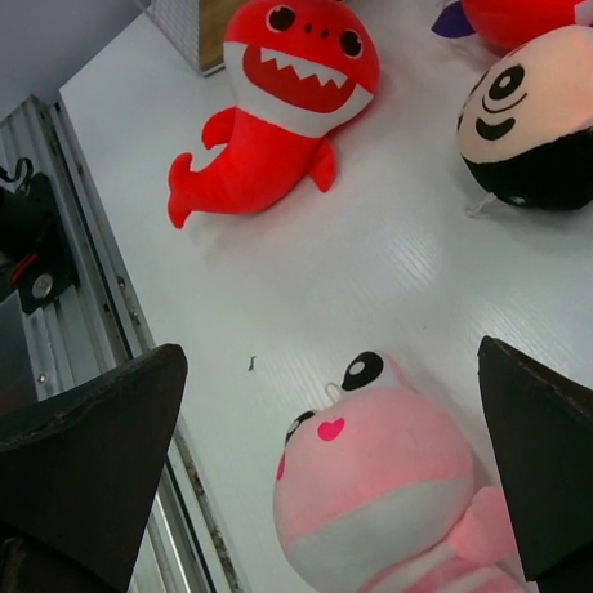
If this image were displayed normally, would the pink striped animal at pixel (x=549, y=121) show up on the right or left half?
right
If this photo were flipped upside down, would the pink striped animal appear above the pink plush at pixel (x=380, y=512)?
no
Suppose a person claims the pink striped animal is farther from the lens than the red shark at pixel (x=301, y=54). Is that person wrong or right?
wrong
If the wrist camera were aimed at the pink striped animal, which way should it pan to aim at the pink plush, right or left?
left
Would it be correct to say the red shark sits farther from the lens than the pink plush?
yes
